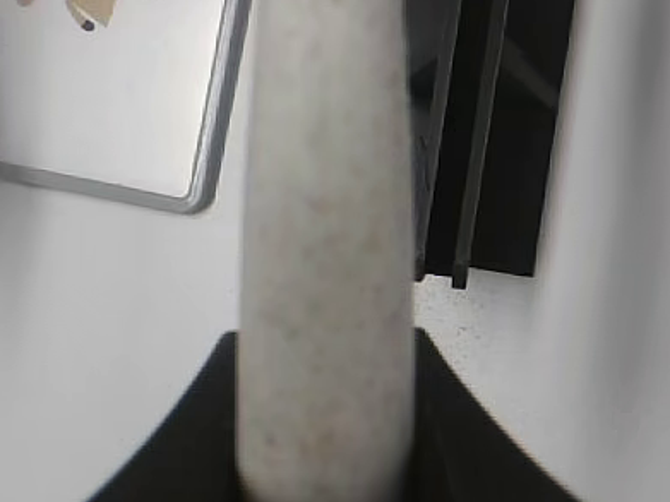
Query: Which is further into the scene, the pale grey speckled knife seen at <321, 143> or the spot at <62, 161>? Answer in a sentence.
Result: That would be the spot at <62, 161>.
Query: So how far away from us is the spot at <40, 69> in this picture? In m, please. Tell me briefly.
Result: 0.42 metres or so.
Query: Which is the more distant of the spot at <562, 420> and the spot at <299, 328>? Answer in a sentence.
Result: The spot at <562, 420> is more distant.
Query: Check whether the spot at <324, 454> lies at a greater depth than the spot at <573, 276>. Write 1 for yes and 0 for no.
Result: 0
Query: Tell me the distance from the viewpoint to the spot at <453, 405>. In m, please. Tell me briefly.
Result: Close to 0.09 metres.
